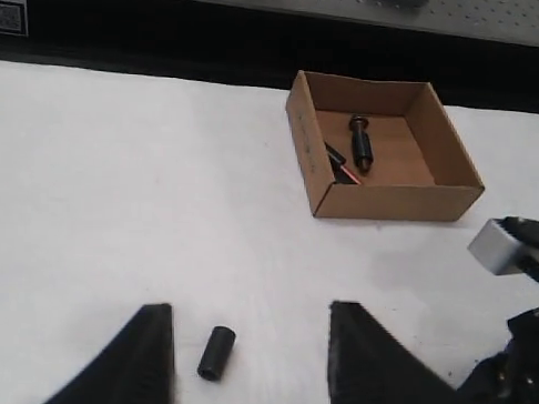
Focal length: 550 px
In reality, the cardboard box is 6.4 inches wide.
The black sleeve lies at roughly 14.8 inches from the camera.
